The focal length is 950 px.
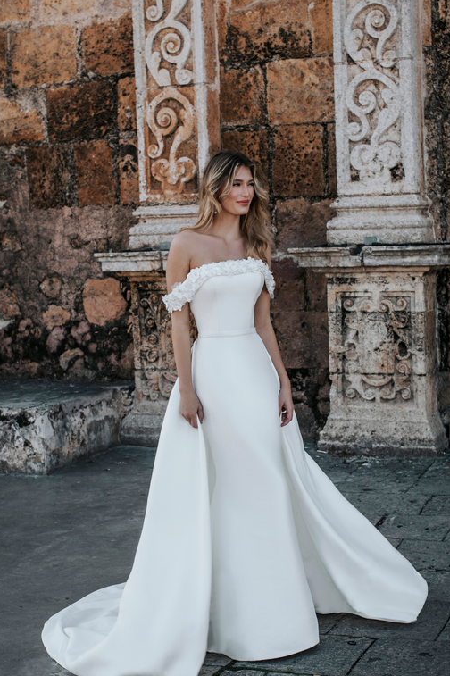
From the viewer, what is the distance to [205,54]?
5.91m

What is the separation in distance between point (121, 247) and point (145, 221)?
0.51m

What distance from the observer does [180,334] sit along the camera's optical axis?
3.24 metres

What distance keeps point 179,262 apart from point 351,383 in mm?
2603

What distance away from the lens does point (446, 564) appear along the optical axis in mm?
3770

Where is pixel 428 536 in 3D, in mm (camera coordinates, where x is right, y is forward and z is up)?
(887, 4133, -866)

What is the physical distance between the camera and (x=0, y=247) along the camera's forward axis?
691 centimetres

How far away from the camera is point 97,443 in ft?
19.7

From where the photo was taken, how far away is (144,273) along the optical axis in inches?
235

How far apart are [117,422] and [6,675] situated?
11.0 feet

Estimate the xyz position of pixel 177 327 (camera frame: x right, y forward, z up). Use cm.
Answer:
(-16, 326, 4)

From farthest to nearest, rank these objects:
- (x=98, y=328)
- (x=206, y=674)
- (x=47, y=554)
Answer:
(x=98, y=328), (x=47, y=554), (x=206, y=674)

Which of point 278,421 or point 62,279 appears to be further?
point 62,279

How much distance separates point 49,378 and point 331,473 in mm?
2456

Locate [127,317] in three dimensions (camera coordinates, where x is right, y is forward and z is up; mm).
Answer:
(-676, 6575, 142)

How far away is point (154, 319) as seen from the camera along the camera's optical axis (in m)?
6.08

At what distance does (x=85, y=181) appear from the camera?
6591mm

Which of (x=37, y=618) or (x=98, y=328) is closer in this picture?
(x=37, y=618)

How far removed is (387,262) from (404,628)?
2.65 m

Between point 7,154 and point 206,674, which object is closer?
point 206,674

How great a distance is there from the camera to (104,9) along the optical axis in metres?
6.46

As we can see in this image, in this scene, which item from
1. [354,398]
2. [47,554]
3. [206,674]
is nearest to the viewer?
[206,674]

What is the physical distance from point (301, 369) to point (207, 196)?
9.87 feet
